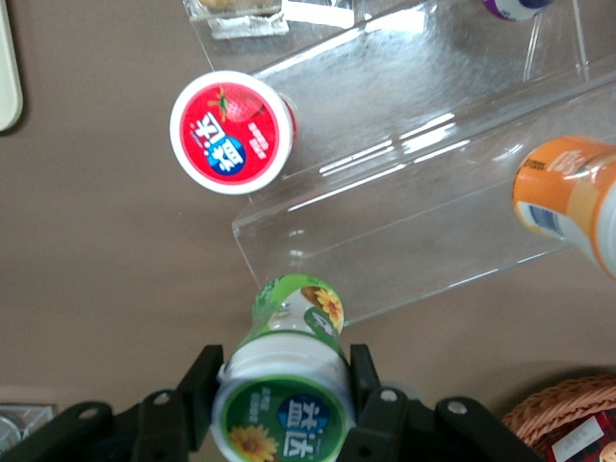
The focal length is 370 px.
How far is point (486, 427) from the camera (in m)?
0.091
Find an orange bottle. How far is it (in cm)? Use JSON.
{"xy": [568, 197], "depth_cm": 14.6}
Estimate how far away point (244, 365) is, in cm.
12.9
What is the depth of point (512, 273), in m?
0.359
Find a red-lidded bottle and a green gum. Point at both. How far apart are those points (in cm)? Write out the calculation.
Red-lidded bottle: at (232, 131), depth: about 16.7 cm
Green gum: at (284, 390), depth: about 12.6 cm
Gap in the image plane: about 10.3 cm
Depth gap = 16.7 - 12.6 = 4.1 cm
Distance = sqrt(gap in the image plane^2 + depth gap^2) = sqrt(10.3^2 + 4.1^2) = 11.1 cm
